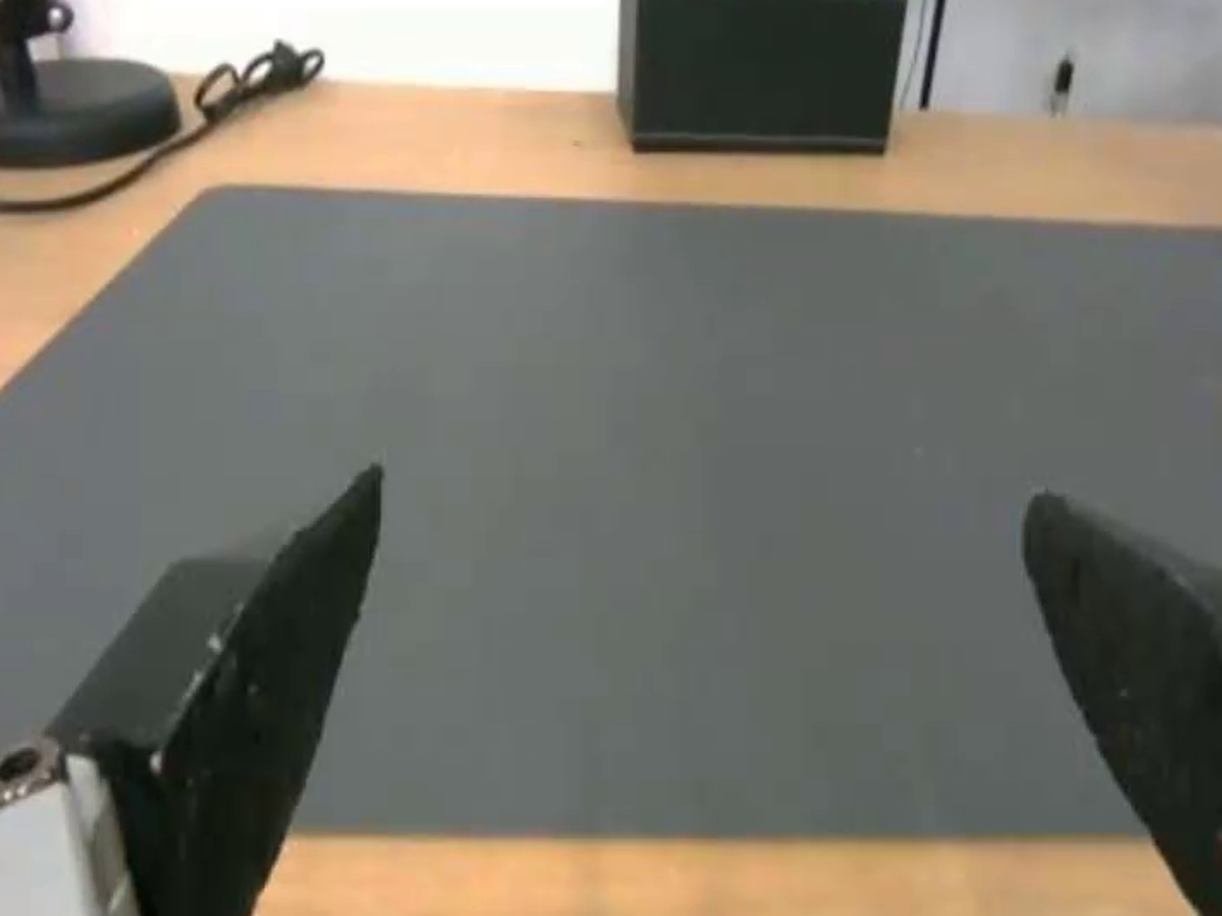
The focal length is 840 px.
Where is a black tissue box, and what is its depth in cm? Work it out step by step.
Location: (758, 50)
Edges: (620, 48), (898, 61)
Span in the image = sqrt((898 - 620)^2 + (61 - 48)^2) = 278 px
True span: about 20.6 cm
Distance from the camera = focal length * true span / span in the image = 840 * 20.6 / 278 = 62.2 cm
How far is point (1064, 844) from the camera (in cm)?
22.7
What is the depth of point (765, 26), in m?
0.598
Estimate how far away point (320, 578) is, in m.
0.108
